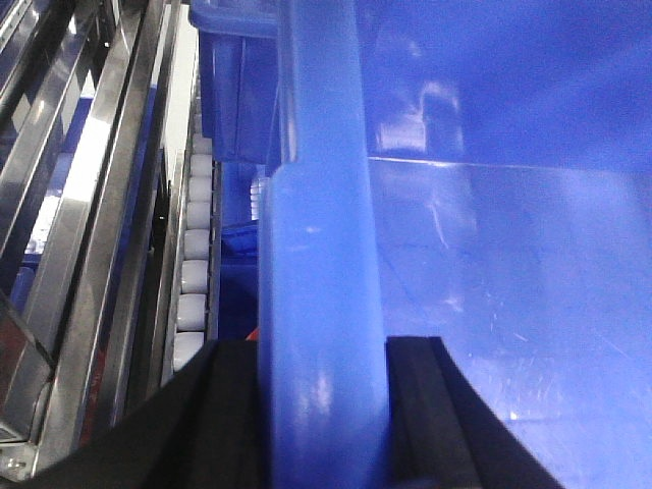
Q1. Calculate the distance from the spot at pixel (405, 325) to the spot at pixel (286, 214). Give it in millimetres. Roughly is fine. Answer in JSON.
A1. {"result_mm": 201}

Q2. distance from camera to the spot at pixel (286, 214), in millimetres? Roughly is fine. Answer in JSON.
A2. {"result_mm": 92}

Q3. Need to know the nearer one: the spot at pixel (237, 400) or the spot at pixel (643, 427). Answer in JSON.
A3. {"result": "spot at pixel (237, 400)"}

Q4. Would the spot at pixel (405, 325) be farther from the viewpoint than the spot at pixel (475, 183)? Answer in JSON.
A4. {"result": false}

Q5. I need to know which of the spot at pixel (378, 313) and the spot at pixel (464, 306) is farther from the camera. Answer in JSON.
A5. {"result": "spot at pixel (464, 306)"}

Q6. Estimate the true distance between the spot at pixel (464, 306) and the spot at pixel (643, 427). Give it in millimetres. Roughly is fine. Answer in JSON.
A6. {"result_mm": 113}

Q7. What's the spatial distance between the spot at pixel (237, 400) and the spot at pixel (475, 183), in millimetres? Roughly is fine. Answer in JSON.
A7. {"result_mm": 268}

